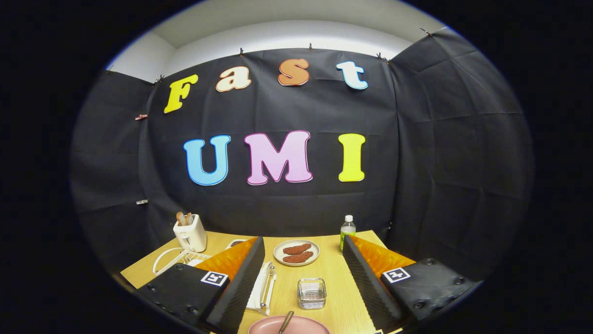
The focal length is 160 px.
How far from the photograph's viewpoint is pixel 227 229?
83.1 cm

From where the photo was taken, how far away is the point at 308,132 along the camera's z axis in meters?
0.829

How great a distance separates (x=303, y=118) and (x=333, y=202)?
1.803 ft

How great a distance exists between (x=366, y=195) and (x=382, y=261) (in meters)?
0.867

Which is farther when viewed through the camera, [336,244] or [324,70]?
[324,70]

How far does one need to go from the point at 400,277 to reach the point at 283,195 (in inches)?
31.46

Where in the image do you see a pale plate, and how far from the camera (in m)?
[296, 253], 0.573 m

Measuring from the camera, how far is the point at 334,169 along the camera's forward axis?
0.844m

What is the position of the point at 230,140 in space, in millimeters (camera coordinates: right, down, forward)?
(-356, -169, 806)

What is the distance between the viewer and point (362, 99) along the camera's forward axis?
838 millimetres

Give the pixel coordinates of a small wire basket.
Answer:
[311,293]

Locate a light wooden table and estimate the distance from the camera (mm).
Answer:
[330, 280], 403 mm

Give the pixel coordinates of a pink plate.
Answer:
(305,329)

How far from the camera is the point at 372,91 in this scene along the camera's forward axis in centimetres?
83.8

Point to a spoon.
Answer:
(281, 329)

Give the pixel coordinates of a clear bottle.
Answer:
(349, 230)

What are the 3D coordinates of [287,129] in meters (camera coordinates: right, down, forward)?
(-0.046, -0.224, 0.821)

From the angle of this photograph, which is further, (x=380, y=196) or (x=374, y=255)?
(x=380, y=196)

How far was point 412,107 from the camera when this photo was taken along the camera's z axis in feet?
2.420

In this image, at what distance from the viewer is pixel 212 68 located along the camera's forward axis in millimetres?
771

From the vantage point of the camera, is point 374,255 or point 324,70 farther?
point 324,70

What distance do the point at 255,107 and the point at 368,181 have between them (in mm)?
799

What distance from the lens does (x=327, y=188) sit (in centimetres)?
84.3
